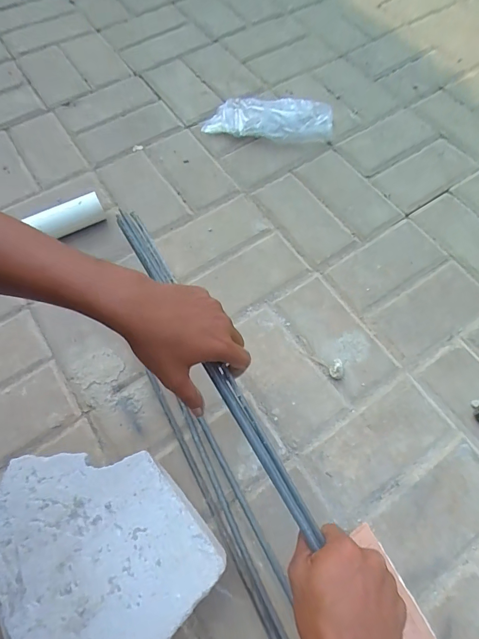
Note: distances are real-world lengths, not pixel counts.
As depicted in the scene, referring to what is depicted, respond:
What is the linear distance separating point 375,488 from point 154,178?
64.3cm

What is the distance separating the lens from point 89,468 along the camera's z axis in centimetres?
42.8

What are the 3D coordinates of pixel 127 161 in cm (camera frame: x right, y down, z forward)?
(-22.9, -32.2, 74.1)

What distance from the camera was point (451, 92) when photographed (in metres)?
0.857

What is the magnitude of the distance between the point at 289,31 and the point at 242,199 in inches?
26.74

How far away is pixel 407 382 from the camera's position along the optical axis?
552 millimetres

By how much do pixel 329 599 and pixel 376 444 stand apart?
261 mm

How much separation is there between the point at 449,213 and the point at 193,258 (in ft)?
1.621

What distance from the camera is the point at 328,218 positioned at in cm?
68.3

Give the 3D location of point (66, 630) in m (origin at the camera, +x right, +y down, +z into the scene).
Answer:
(-0.173, 0.310, 0.363)

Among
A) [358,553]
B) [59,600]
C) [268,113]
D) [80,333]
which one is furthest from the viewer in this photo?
[268,113]

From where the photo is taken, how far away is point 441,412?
1.739 ft

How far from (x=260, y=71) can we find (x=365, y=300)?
2.410 ft

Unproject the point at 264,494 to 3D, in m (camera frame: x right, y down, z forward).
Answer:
(0.033, 0.230, 0.481)

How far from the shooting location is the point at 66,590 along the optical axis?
376 mm

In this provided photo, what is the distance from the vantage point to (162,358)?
328 millimetres

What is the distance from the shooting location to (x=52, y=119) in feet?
2.620

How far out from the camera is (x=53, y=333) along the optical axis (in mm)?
576

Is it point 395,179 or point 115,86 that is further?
point 115,86

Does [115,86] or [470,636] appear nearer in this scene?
[470,636]

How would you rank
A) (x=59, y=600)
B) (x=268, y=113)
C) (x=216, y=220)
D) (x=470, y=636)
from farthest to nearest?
(x=268, y=113) → (x=216, y=220) → (x=470, y=636) → (x=59, y=600)

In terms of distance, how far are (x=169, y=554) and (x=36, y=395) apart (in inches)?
12.01

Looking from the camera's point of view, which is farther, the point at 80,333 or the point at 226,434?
the point at 80,333
